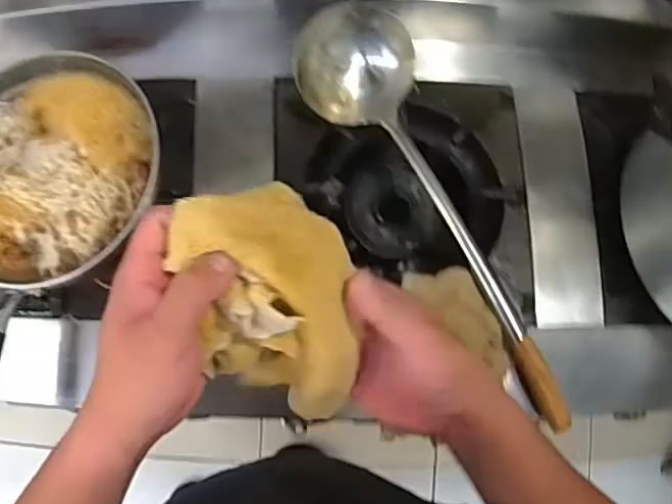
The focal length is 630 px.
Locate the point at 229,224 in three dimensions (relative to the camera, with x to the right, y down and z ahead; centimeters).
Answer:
(-5.6, -1.5, 32.9)

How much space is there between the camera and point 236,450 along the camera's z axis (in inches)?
53.77

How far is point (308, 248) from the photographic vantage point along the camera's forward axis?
349 millimetres

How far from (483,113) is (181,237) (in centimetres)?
53.3

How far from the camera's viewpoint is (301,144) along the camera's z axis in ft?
2.428

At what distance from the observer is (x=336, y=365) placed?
382 mm

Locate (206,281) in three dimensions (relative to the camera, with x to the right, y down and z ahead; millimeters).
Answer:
(-68, 15, 323)

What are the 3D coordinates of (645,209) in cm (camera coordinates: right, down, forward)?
(36.8, -5.0, 67.2)

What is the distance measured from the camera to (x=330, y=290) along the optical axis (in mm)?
357

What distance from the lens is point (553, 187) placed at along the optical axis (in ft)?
2.430

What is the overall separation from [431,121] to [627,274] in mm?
322

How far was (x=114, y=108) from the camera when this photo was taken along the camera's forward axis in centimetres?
66.2

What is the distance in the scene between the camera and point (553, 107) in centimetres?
76.4

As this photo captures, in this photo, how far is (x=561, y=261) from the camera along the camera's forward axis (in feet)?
2.378
